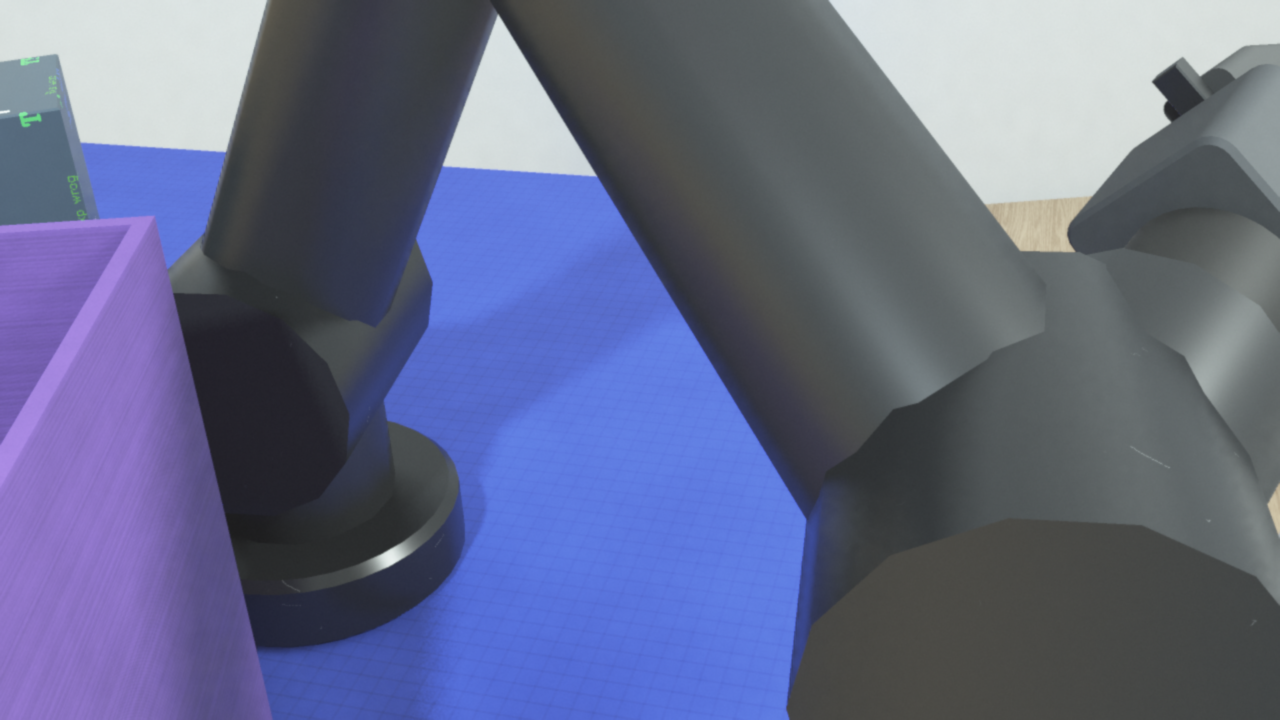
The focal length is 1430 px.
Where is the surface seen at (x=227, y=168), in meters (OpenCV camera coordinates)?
(-0.152, -0.071, 0.525)

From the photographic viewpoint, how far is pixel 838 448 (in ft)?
1.018

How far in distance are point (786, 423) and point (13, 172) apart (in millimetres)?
362

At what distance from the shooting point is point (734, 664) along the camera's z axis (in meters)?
0.569

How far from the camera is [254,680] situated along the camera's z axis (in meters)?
0.511

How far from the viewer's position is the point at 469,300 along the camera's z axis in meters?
0.853

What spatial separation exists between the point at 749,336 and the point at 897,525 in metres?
0.076

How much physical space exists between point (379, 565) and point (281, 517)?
4.5 centimetres

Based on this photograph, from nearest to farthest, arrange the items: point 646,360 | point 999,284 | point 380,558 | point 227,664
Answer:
point 999,284 < point 227,664 < point 380,558 < point 646,360

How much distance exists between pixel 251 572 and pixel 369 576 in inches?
1.87

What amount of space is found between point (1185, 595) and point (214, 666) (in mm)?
319

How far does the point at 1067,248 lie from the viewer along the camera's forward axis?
2.900 metres

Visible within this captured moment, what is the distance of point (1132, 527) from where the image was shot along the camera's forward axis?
24.8cm

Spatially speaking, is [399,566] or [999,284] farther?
[399,566]

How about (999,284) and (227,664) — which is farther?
(227,664)

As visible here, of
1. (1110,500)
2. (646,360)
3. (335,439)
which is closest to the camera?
(1110,500)

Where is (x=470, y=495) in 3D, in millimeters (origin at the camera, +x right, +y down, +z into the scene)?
(-81, 64, 678)

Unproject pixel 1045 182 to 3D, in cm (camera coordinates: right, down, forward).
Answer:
(87.9, -38.5, 309.2)

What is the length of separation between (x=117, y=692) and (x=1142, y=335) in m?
0.269

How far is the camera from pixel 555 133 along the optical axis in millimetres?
2942

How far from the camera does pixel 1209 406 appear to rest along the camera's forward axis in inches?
12.01

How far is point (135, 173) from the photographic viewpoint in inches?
41.52

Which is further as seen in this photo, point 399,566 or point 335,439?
point 399,566
